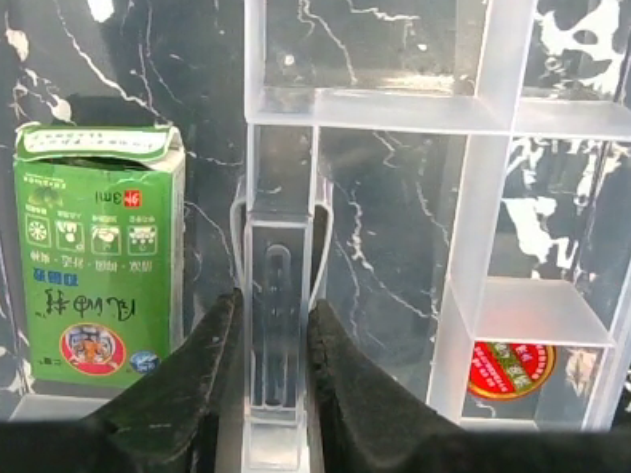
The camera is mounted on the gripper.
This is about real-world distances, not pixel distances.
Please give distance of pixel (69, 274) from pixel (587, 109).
173 millimeters

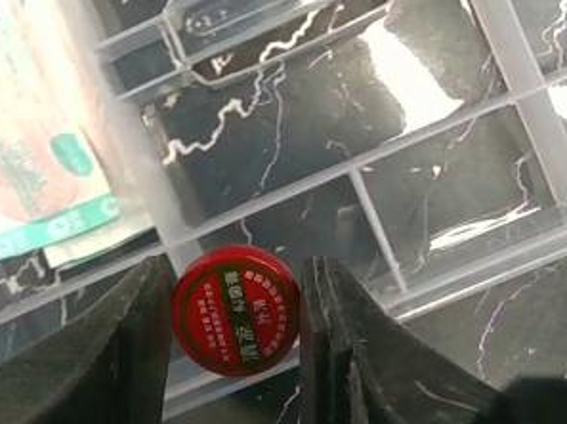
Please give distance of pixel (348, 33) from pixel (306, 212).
47 millimeters

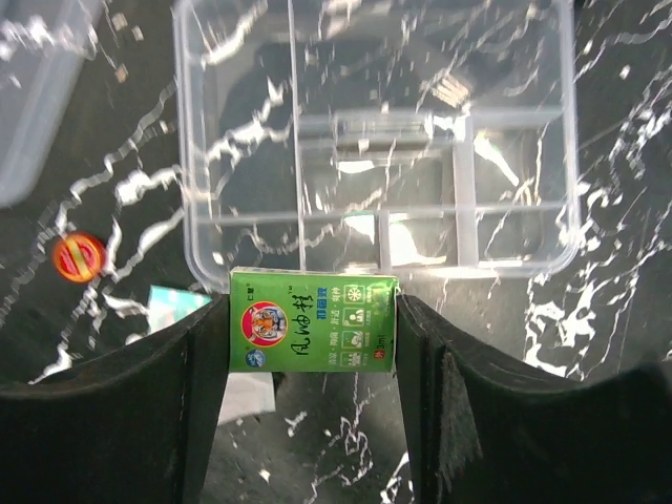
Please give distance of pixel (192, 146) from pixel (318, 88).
77 millimeters

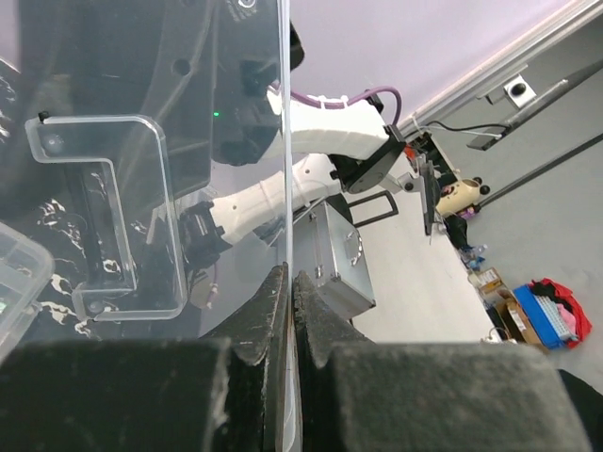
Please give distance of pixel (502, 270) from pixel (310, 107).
2594 millimeters

